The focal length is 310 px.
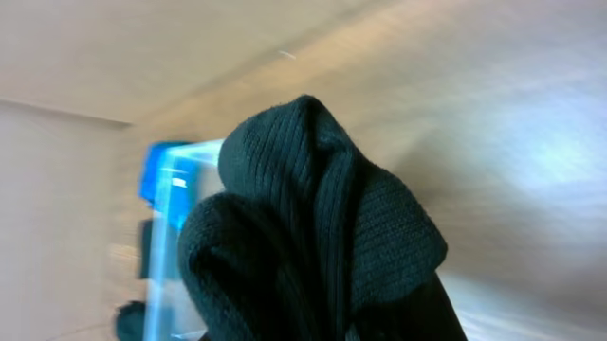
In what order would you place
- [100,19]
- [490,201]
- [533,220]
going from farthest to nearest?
1. [100,19]
2. [490,201]
3. [533,220]

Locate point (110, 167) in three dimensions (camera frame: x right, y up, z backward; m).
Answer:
(-0.631, 0.007, -1.013)

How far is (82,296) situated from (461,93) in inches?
45.72

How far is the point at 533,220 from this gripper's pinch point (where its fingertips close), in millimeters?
272

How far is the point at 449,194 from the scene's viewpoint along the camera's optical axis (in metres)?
0.319

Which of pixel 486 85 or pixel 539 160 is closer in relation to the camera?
pixel 539 160

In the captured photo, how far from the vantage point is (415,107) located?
0.352 meters

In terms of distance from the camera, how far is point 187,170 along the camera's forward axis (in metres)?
0.496

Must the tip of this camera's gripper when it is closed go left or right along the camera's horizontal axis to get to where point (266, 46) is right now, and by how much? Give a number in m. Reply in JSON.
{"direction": "left", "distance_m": 0.059}

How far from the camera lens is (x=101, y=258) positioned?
3.244 ft

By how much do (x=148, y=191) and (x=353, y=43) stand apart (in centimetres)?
53.9

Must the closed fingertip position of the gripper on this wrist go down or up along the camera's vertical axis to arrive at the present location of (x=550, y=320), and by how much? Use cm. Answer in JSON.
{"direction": "down", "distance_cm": 9.3}

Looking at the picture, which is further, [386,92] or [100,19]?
[100,19]

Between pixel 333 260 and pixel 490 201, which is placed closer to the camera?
pixel 333 260

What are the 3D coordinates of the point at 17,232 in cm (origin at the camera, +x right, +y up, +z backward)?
(-78.5, -17.6, -84.5)

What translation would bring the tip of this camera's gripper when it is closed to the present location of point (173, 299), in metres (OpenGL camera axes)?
(-0.200, -0.170, -0.385)

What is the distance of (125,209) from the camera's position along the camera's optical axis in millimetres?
903

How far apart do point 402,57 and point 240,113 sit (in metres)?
0.311

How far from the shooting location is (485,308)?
11.33 inches

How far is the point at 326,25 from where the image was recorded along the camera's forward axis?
45.5cm

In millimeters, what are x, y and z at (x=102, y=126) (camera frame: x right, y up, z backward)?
(-643, 139, -992)

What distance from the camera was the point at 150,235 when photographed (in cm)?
71.5

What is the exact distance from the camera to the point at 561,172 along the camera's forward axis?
0.262 metres

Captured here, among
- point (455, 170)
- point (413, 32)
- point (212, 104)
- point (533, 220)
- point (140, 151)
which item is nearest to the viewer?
point (533, 220)

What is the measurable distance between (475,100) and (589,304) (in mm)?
197

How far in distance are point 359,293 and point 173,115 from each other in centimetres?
77.8

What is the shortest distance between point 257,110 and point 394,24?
0.261 m
